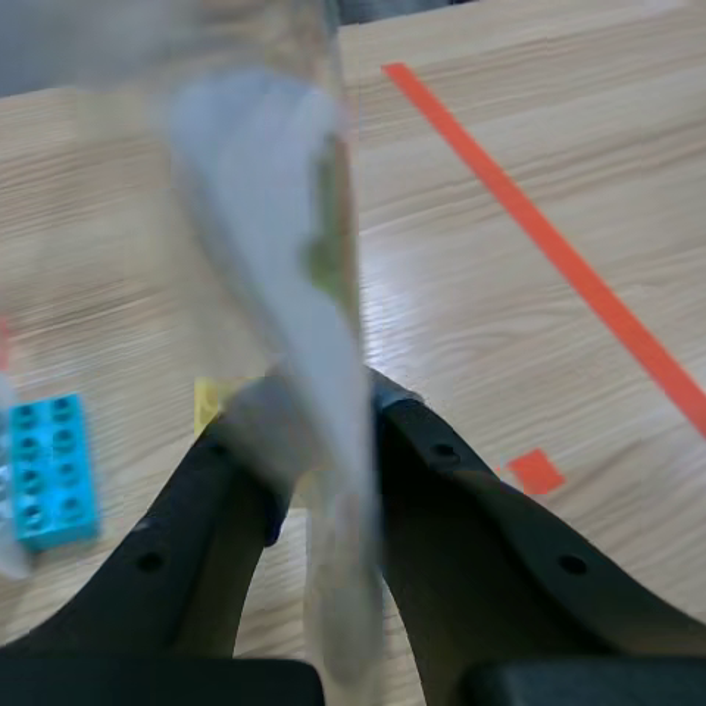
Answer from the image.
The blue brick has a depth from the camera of 22.9 cm.
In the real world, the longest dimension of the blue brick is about 6.1 cm.
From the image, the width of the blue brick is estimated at 3.0 cm.
